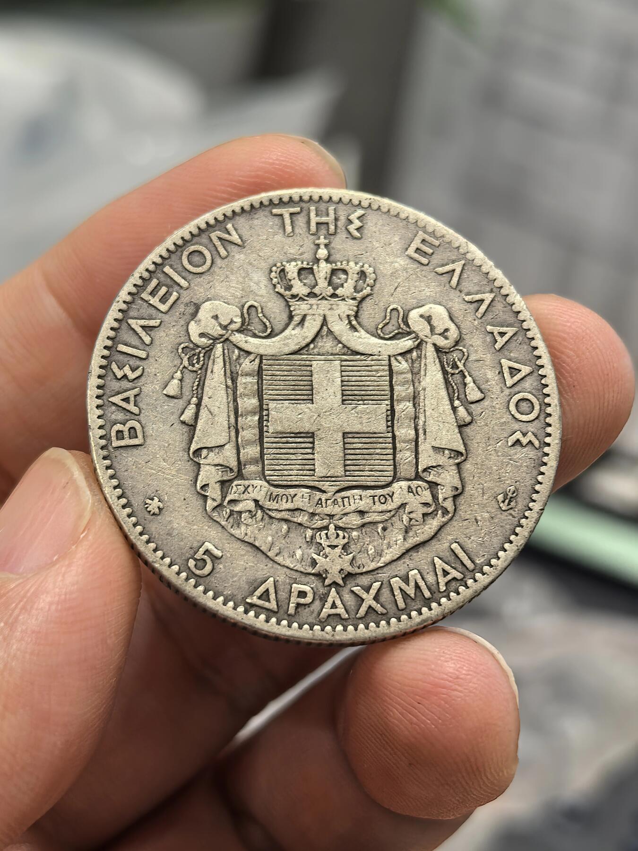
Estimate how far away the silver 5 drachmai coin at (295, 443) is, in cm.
10.4
